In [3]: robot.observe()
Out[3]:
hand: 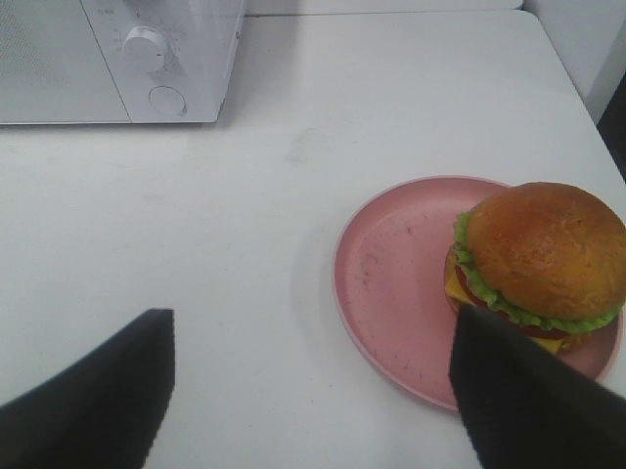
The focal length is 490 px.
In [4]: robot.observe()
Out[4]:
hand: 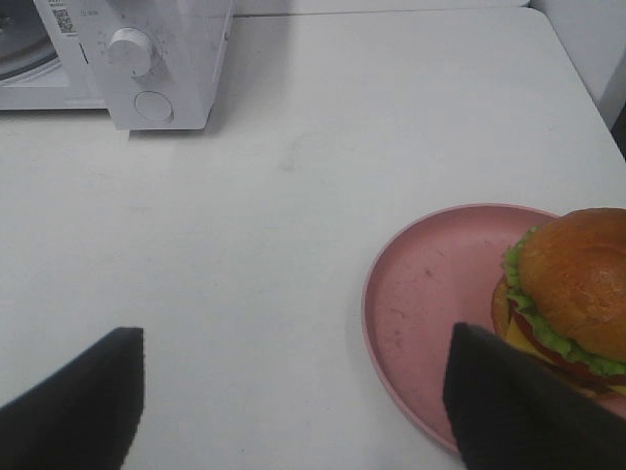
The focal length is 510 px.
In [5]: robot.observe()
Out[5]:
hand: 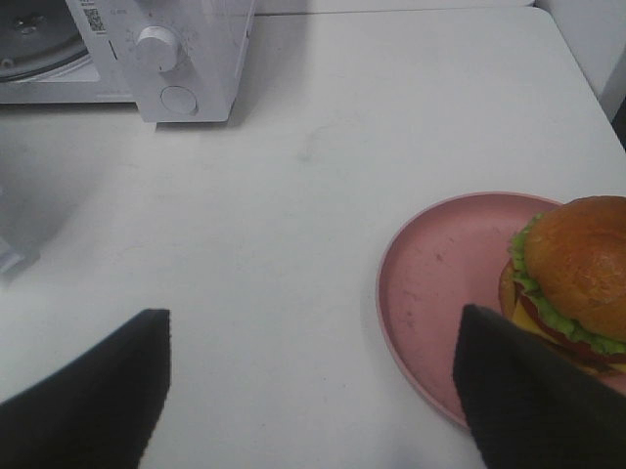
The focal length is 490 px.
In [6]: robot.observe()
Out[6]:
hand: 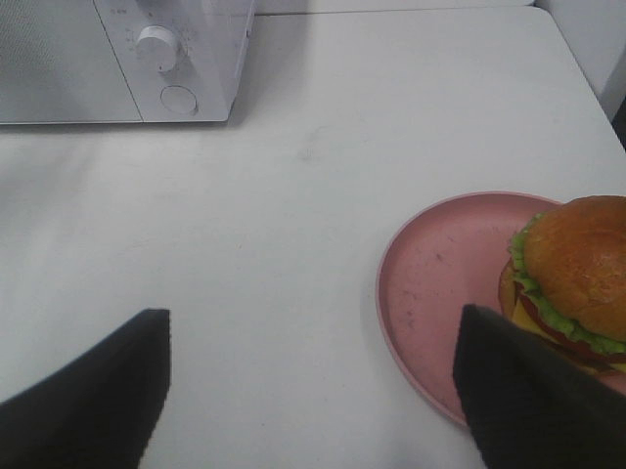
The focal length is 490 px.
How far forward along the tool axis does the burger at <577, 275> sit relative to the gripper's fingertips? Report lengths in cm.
13.2 centimetres
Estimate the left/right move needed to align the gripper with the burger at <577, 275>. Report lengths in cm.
right 14.6 centimetres
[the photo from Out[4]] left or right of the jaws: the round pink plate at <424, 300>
right
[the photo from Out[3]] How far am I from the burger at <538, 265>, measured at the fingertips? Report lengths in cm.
24.0 centimetres
